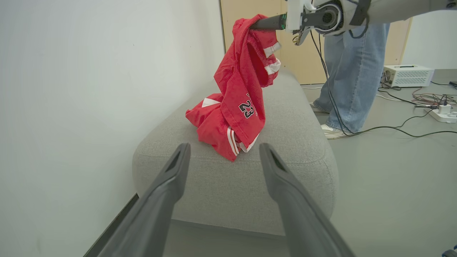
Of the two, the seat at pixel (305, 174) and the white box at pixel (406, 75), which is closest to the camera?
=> The seat.
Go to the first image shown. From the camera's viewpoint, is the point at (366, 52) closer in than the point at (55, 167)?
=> Nope.
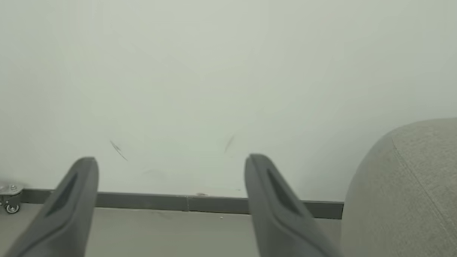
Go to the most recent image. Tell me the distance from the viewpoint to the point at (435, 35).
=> 73.6 cm.
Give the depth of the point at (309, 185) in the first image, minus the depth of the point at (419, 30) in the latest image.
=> -34.6 cm.
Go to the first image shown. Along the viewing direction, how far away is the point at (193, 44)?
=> 124.5 cm.
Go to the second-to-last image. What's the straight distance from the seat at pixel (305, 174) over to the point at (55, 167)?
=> 67.8 cm.
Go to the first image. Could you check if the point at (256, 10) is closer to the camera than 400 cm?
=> Yep.
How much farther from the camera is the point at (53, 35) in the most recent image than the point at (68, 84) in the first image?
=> 28.1 cm.
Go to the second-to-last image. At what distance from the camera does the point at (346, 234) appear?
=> 56.2 cm.
